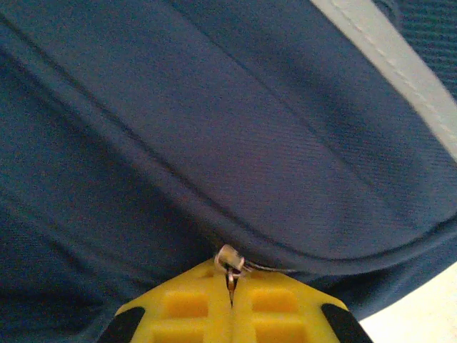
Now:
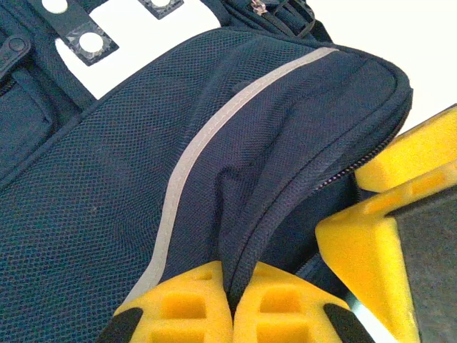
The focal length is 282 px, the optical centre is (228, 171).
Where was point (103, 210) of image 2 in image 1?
out of view
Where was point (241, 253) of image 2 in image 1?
moved
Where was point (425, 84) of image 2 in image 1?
out of view
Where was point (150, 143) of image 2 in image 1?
out of view
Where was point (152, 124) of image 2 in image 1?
out of view
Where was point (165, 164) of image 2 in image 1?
out of view
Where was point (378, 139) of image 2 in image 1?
moved
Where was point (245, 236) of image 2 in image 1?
moved
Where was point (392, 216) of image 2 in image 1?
moved
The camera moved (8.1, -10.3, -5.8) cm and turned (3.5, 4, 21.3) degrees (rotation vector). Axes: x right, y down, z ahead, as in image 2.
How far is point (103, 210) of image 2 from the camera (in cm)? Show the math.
Same point in image 1: out of view, so can't triangulate
Estimated depth: about 14.4 cm
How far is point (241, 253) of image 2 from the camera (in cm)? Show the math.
Same point in image 1: it moved, so can't triangulate
Estimated depth: about 7.4 cm
